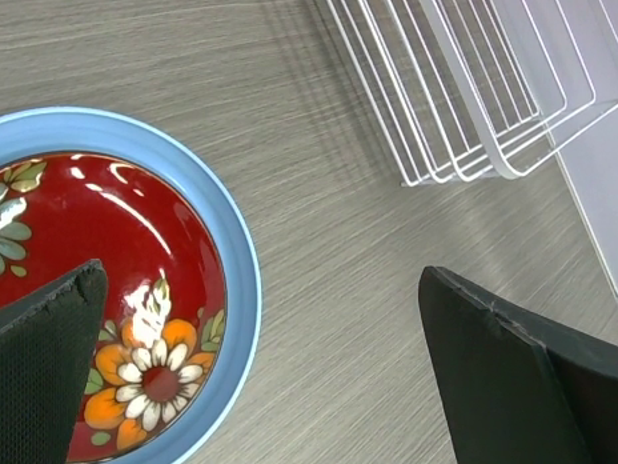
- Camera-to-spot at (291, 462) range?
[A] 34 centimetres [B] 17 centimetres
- A
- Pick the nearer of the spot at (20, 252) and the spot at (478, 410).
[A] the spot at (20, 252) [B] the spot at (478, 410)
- B
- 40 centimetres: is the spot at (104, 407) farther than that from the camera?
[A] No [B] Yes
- A
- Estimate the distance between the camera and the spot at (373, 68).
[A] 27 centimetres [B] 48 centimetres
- B
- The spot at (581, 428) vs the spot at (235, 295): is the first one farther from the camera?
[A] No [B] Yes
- A
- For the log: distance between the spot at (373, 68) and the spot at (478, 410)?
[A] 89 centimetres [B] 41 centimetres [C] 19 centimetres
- B
